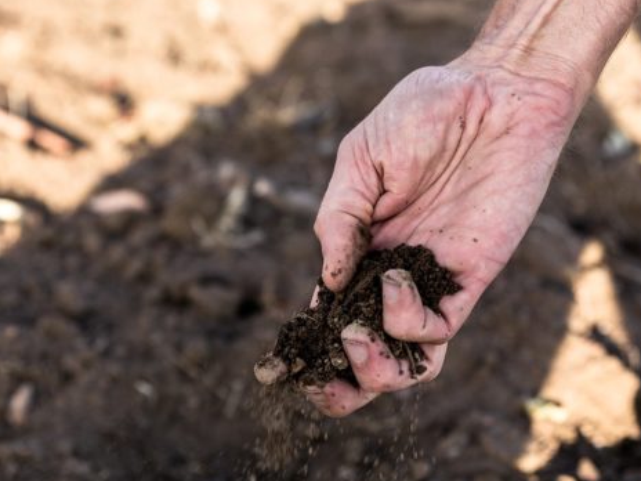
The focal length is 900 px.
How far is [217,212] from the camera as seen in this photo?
2.79 metres

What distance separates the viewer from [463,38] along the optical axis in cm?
391

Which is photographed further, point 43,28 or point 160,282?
point 43,28

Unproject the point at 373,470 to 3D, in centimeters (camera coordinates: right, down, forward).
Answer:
(12, 52, 205)

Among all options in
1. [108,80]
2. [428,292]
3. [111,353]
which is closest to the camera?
[428,292]

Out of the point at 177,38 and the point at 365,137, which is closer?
the point at 365,137

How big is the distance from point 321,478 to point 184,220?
992 millimetres

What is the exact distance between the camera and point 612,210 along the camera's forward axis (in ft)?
10.1

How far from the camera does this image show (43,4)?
12.5 ft

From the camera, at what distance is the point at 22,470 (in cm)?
201

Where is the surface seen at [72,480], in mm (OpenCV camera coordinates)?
(-550, 532, 1976)

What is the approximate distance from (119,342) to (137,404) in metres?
0.21

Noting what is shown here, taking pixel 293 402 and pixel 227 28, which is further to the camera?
pixel 227 28

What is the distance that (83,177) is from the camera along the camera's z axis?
293cm

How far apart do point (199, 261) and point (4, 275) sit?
0.55m

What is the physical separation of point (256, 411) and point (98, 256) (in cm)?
81

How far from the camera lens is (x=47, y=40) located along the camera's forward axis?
11.7ft

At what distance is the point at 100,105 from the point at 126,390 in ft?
4.53

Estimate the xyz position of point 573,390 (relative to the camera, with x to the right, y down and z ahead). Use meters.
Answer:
(0.63, 0.38, 2.30)

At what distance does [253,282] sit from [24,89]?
1.34m

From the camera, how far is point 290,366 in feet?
5.79

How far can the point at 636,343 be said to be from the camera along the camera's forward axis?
252 cm

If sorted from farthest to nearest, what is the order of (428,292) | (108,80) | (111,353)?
(108,80) → (111,353) → (428,292)
